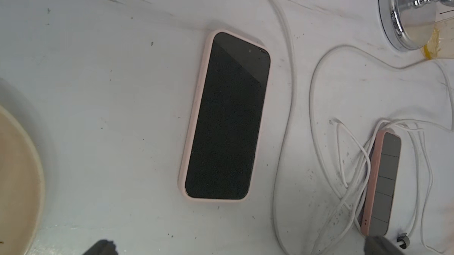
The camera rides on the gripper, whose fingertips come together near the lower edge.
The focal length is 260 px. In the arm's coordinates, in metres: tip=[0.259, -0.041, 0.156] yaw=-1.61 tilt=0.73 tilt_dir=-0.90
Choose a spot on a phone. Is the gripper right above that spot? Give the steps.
Phone: pixel (219, 153)
Where the gripper would land: (133, 164)
Error right in the picture ~ 0.078 m
Error up in the picture ~ 0.001 m
Picture right, in the arm's axes = (cos(yaw), sin(yaw)) = (cos(-1.61), sin(-1.61)) = (-0.039, -0.999)
Picture up, in the arm's axes = (-sin(yaw), cos(yaw)) = (0.999, -0.039)
Move = error right * picture right + error up * picture up = 0.078 * (-0.039, -0.999) + 0.001 * (0.999, -0.039) = (-0.002, -0.078) m
New position = tip + move = (0.259, -0.041) + (-0.002, -0.078) = (0.257, -0.119) m
Distance to move = sqrt((-0.002)**2 + (-0.078)**2) = 0.078 m
Lined up (within 0.02 m)? 0.078 >= 0.02, so no
